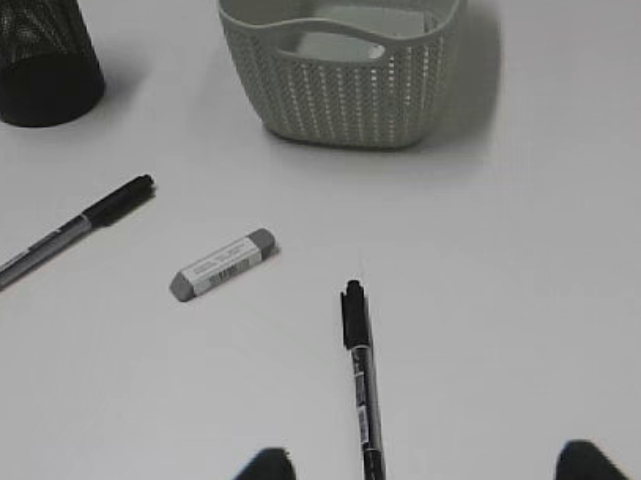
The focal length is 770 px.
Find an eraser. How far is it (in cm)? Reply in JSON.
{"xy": [224, 263], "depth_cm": 44.3}
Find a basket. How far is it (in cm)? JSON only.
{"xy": [342, 90], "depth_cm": 47.8}
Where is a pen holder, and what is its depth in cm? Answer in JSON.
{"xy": [24, 60], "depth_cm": 49.7}
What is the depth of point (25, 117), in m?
0.524
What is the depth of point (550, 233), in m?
0.481
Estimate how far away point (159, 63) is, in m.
0.579
